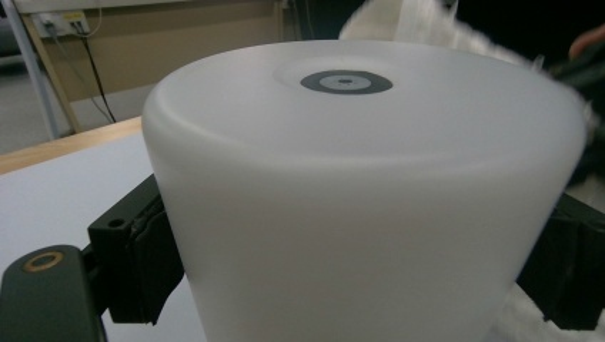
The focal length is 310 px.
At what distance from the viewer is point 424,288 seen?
5.1 centimetres

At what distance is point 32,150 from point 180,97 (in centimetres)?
43.3

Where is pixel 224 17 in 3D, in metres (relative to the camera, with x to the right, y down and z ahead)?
(-0.407, -0.803, 1.612)

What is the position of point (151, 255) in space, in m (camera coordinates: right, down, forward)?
(-0.036, 0.020, 0.073)

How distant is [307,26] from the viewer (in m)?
1.461

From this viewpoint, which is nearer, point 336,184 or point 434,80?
point 336,184

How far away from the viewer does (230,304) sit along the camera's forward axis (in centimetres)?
6.3

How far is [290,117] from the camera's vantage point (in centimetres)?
5.3

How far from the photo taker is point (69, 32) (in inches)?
48.16

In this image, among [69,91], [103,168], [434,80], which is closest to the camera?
[434,80]

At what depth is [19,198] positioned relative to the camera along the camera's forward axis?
0.900ft

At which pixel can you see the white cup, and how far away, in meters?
(364, 207), 0.042 meters

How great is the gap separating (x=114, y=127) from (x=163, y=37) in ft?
4.134

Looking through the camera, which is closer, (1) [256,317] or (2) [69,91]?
(1) [256,317]

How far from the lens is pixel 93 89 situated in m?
1.360

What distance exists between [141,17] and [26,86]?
1.832m

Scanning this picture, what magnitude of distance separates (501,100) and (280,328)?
0.060 metres

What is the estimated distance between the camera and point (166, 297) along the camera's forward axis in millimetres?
80

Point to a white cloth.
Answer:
(420, 17)
